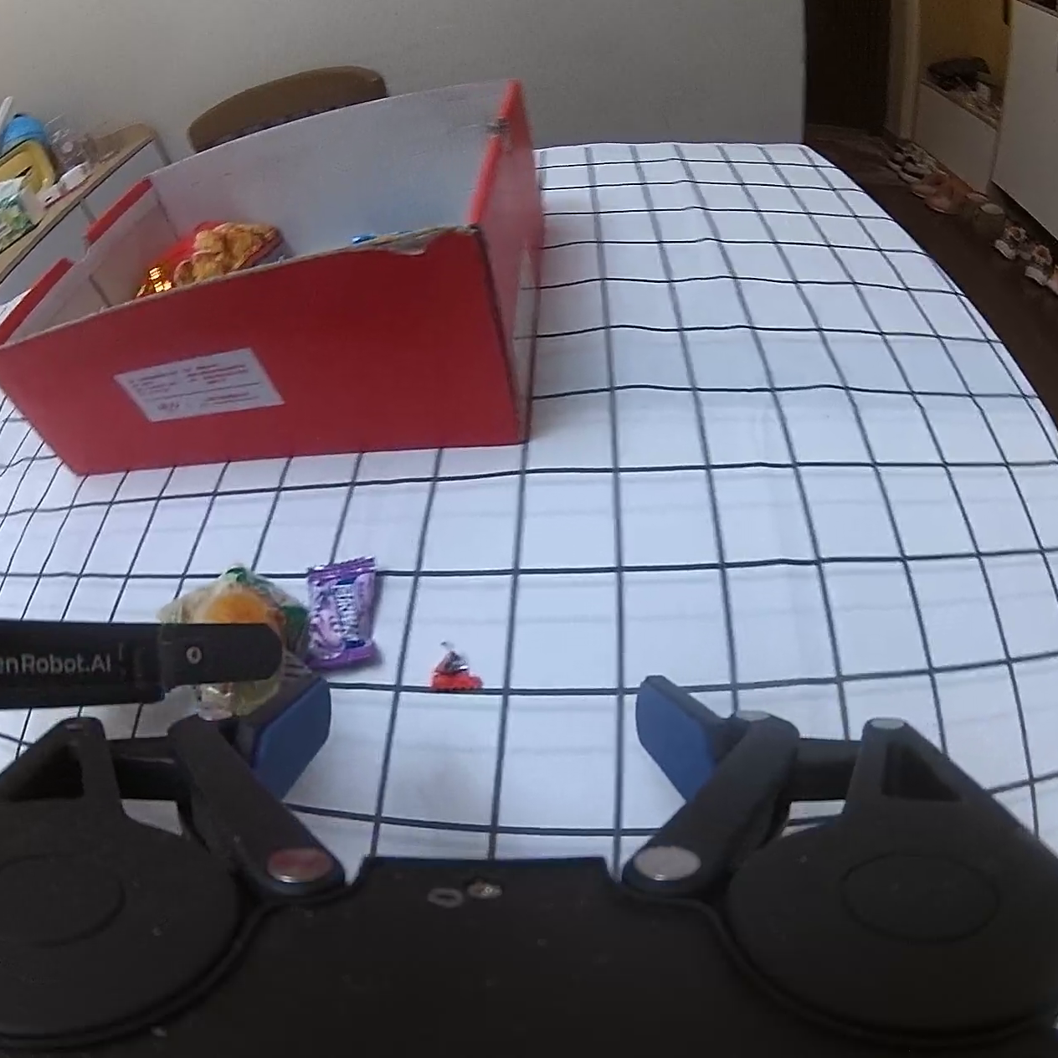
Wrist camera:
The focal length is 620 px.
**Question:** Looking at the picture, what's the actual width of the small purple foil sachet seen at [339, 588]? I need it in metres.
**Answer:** 0.025

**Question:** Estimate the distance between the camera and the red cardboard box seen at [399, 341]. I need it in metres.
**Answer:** 0.226

